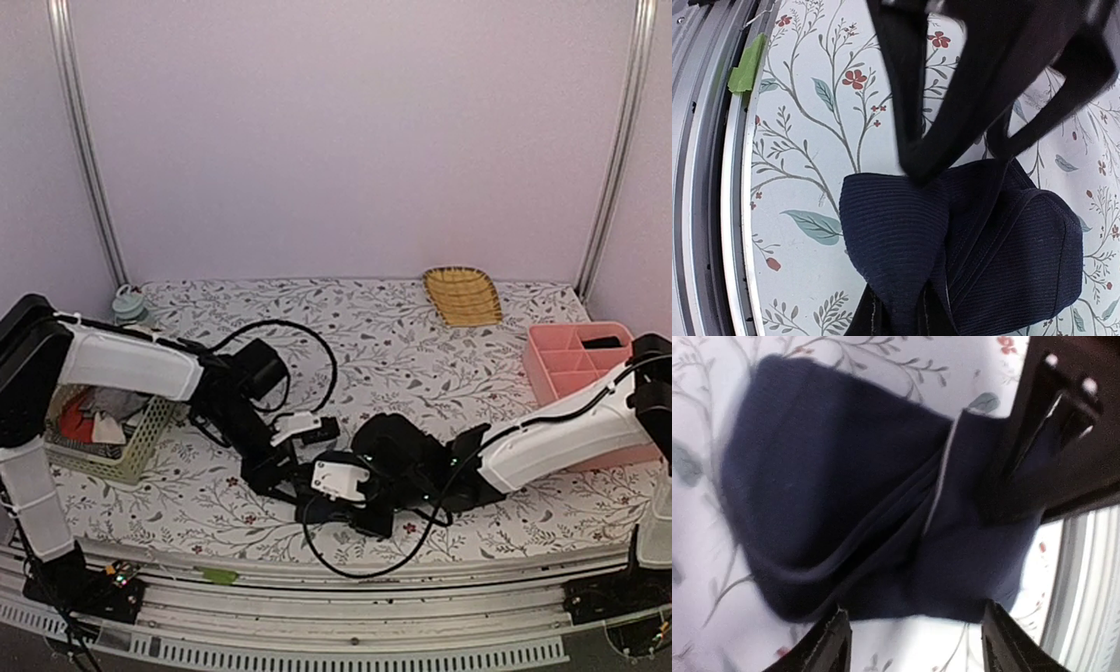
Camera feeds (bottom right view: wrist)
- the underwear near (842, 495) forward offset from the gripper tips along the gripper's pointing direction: 32 mm
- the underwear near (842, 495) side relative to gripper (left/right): left
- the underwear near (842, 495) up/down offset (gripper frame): 37 mm up
